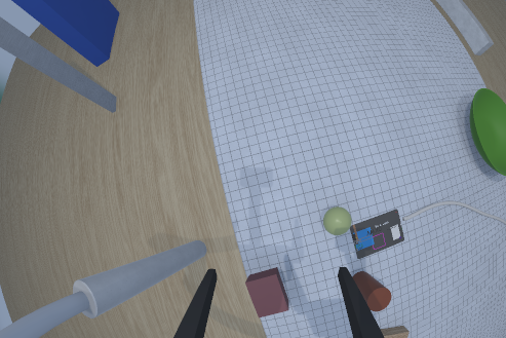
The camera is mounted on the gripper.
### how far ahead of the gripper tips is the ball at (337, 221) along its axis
13.6 centimeters.

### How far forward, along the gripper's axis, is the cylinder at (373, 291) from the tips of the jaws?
6.1 centimeters.

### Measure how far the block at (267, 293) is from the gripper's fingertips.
17.0 centimeters.

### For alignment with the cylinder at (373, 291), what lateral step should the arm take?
11.7 centimeters to the right.

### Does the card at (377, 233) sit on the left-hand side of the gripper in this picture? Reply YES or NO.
NO.

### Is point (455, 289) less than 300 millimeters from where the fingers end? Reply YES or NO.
NO.

